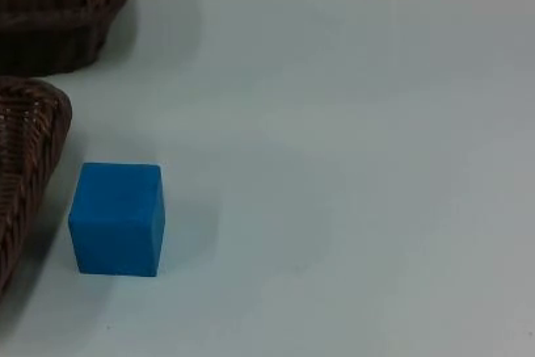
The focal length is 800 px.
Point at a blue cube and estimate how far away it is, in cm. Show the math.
Position in the image: (117, 217)
Endpoints: (114, 274), (118, 164)
Size in the image = sqrt((118 - 114)^2 + (274 - 164)^2) = 110 px
Actual size ≈ 6.8 cm
Depth = focal length * actual size / size in the image = 800 * 6.8 / 110 = 49.5 cm
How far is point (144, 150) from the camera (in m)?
0.568
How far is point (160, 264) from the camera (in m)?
0.501
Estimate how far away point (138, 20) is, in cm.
66.8
